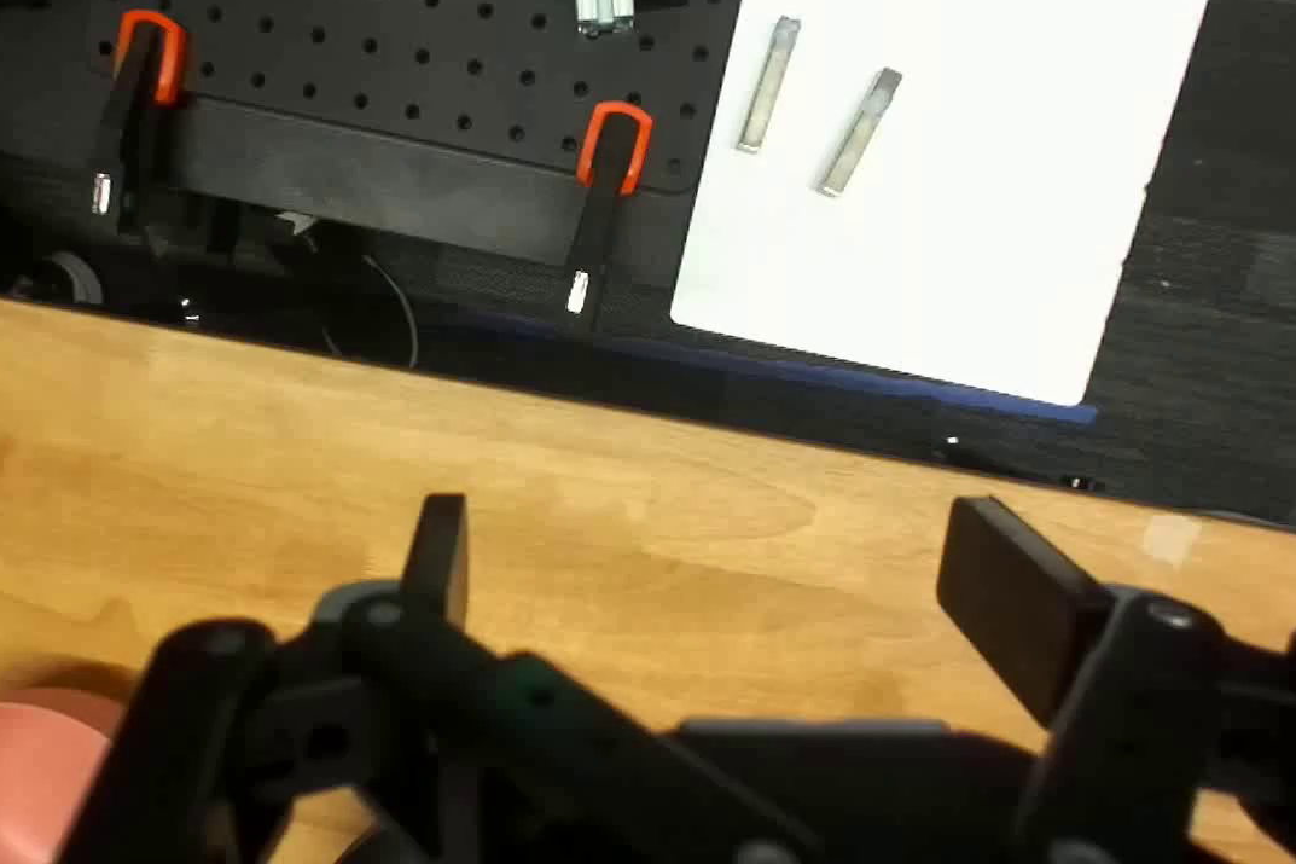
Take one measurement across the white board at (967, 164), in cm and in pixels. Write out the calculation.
True size ≈ 20.7 cm
Edge pixels: (717, 108), (1142, 204)
Apparent size = sqrt((1142 - 717)^2 + (204 - 108)^2) = 436 px
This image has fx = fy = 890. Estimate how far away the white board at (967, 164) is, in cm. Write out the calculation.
Distance from the camera = focal length * true size / apparent size = 890 * 20.7 / 436 = 42.3 cm
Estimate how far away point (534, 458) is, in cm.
46.7
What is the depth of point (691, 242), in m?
0.443
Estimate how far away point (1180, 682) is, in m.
0.095
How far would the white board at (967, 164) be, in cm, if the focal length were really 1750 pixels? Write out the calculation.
Distance from the camera = focal length * true size / apparent size = 1750 * 20.7 / 436 = 83.1 cm
